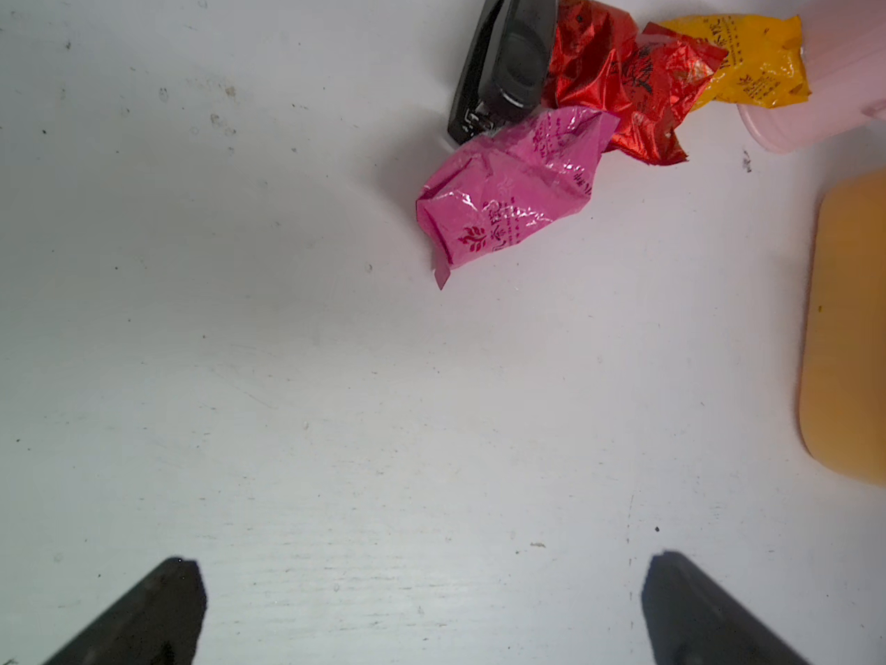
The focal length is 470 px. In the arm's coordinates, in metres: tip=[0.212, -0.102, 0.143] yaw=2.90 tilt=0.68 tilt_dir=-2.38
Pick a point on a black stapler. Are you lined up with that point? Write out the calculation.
Black stapler: pixel (502, 79)
Spot straight below the gripper: (313, 453)
Offset right in the image ≈ 0.077 m
Offset up in the image ≈ 0.164 m
Image right, in the arm's axes = (cos(yaw), sin(yaw)) = (cos(2.90), sin(2.90)) = (-0.971, 0.239)
Image up, in the arm's axes = (-sin(yaw), cos(yaw)) = (-0.239, -0.971)
Move = offset right * image right + offset up * image up = 0.077 * (-0.971, 0.239) + 0.164 * (-0.239, -0.971) = (-0.114, -0.141) m
Goal = tip + move = (0.212, -0.102) + (-0.114, -0.141) = (0.098, -0.243) m
Length of the move = sqrt((-0.114)^2 + (-0.141)^2) = 0.181 m
Lined up (within 0.02 m)? 0.181 >= 0.02, so no
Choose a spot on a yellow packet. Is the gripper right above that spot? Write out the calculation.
Yellow packet: pixel (763, 76)
Spot straight below the gripper: (313, 453)
Offset right in the image ≈ 0.273 m
Offset up in the image ≈ 0.210 m
Image right, in the arm's axes = (cos(yaw), sin(yaw)) = (cos(2.90), sin(2.90)) = (-0.971, 0.239)
Image up, in the arm's axes = (-sin(yaw), cos(yaw)) = (-0.239, -0.971)
Move = offset right * image right + offset up * image up = 0.273 * (-0.971, 0.239) + 0.210 * (-0.239, -0.971) = (-0.315, -0.139) m
Goal = tip + move = (0.212, -0.102) + (-0.315, -0.139) = (-0.103, -0.241) m
Length of the move = sqrt((-0.315)^2 + (-0.139)^2) = 0.344 m
Lined up (within 0.02 m)? 0.344 >= 0.02, so no
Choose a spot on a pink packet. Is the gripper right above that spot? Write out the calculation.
Pink packet: pixel (516, 178)
Spot straight below the gripper: (313, 453)
Offset right in the image ≈ 0.079 m
Offset up in the image ≈ 0.117 m
Image right, in the arm's axes = (cos(yaw), sin(yaw)) = (cos(2.90), sin(2.90)) = (-0.971, 0.239)
Image up, in the arm's axes = (-sin(yaw), cos(yaw)) = (-0.239, -0.971)
Move = offset right * image right + offset up * image up = 0.079 * (-0.971, 0.239) + 0.117 * (-0.239, -0.971) = (-0.105, -0.095) m
Goal = tip + move = (0.212, -0.102) + (-0.105, -0.095) = (0.107, -0.197) m
Length of the move = sqrt((-0.105)^2 + (-0.095)^2) = 0.142 m
Lined up (within 0.02 m)? 0.142 >= 0.02, so no
